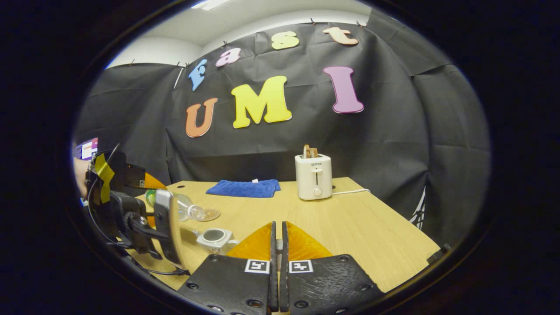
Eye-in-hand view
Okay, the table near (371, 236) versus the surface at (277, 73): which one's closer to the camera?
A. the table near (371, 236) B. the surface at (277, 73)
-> A. the table near (371, 236)
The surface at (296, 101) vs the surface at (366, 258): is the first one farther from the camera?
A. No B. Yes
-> B. Yes
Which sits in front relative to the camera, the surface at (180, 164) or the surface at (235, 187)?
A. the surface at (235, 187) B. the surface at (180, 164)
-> A. the surface at (235, 187)
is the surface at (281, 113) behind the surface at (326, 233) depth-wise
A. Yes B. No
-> A. Yes
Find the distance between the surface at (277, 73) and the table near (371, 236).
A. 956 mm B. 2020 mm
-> A. 956 mm
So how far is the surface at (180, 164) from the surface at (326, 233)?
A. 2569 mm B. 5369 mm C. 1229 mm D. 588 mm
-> C. 1229 mm
